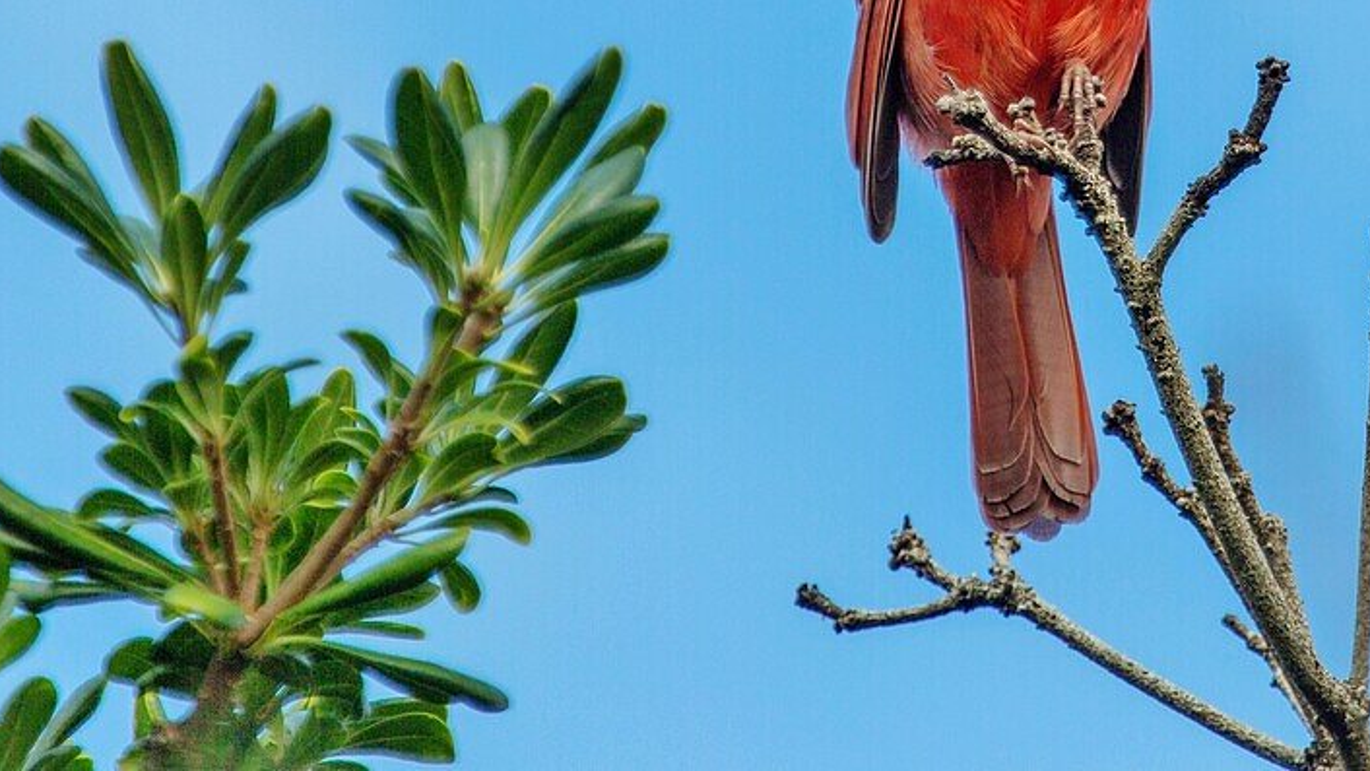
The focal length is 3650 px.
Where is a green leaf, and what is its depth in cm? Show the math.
Pixel: (420, 676)
Opposite edges: (319, 643), (509, 703)
Span in pixels = sqrt((509 - 319)^2 + (703 - 643)^2) = 199 px
Real span ≈ 4.0 cm
Distance = focal length * real span / span in pixels = 3650 * 4.0 / 199 = 73.4 cm
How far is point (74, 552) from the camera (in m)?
0.71
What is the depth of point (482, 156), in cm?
73.7
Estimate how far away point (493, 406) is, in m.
0.73
